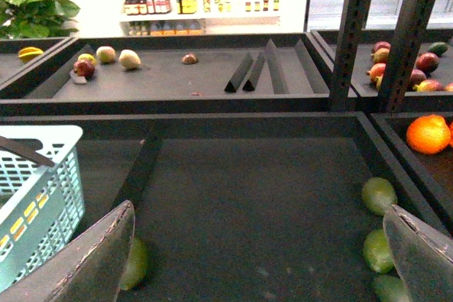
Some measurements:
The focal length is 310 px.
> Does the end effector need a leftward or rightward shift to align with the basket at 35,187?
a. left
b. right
a
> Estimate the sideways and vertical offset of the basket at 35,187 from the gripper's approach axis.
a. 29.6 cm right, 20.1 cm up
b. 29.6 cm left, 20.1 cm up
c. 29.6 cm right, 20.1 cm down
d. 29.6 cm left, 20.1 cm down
d
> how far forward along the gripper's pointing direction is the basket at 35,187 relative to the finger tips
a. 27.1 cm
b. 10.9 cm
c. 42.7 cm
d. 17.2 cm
a
